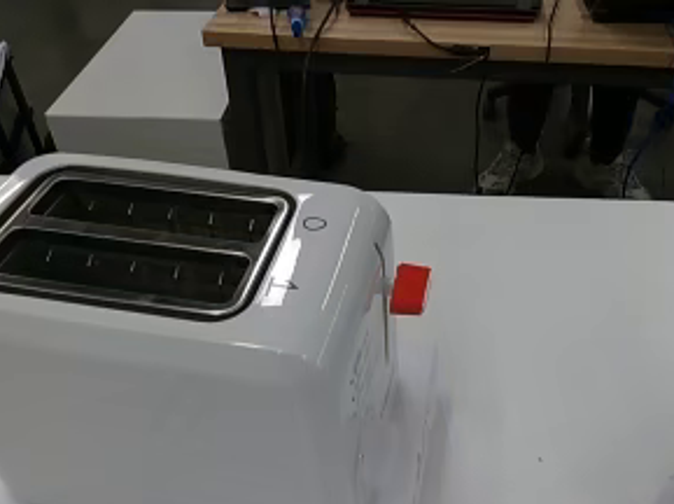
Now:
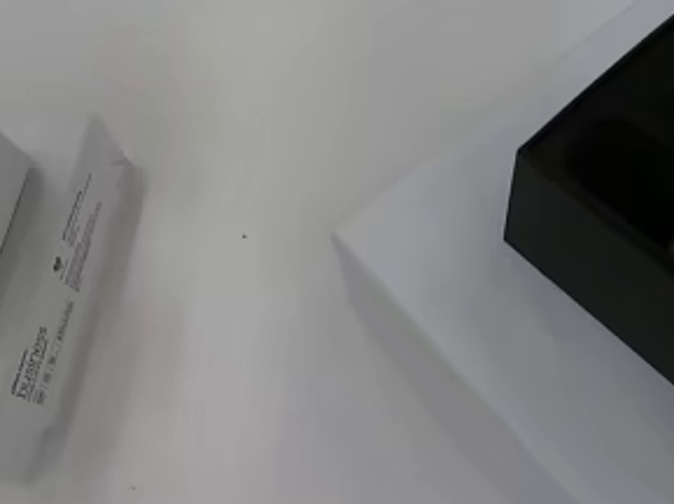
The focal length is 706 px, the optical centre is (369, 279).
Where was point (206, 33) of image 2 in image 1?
[482, 300]
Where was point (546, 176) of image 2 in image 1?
out of view
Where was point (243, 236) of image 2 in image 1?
[540, 459]
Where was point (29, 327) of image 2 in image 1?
out of view
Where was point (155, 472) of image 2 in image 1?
out of view
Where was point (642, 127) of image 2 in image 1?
out of view
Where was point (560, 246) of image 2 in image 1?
out of view
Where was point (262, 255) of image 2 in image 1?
[561, 476]
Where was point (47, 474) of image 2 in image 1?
out of view
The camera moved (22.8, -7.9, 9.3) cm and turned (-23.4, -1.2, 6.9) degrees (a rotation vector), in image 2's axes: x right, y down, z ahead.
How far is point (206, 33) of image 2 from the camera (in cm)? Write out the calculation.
Match in image 1: (482, 300)
Lens distortion: small
Without the rotation = (482, 300) rotated by (23.4, 1.2, -6.9) degrees = (490, -18)
Disparity in x = 490 - 206 = 284 px
Pixels from centre = 490 - 369 = 121 px
Depth = (focal length * move right - pixels from centre * move ahead) / disparity = (706 * 22.8 - 121 * 9.3) / 284 = (16096.8 - 1125.3) / 284 = 14971.5 / 284 = 52.7 cm
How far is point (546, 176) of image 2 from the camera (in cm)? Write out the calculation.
Match in image 1: out of view, so can't triangulate
Depth by eye ≈ 25.4 cm
